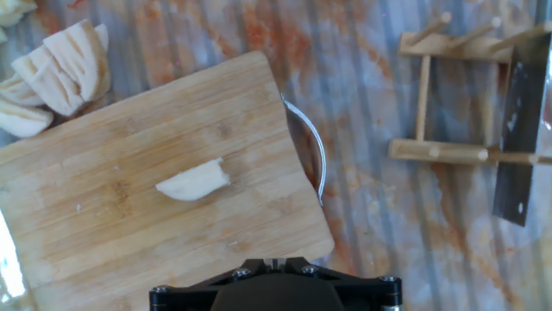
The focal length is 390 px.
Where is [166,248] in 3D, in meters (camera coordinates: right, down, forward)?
(-0.126, 0.097, 0.434)

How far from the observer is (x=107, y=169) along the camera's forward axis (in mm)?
432

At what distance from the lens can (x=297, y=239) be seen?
1.420ft

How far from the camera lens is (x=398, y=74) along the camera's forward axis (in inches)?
17.30

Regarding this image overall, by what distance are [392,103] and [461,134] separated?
0.085m

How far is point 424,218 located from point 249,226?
0.199 metres

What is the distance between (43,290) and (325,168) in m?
0.346

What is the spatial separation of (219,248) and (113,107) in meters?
0.194

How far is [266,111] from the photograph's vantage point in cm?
42.7

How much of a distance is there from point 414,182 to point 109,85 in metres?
0.363

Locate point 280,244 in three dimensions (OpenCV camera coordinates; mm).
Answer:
(2, 92, 433)

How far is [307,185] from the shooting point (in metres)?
0.430

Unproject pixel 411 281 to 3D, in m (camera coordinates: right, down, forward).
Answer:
(0.152, 0.137, 0.448)

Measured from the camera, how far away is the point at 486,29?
34.9 centimetres

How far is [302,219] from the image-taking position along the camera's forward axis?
0.431 m

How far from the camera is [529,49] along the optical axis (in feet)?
1.247

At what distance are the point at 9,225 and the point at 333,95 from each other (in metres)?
0.392

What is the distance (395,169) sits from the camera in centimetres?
44.4
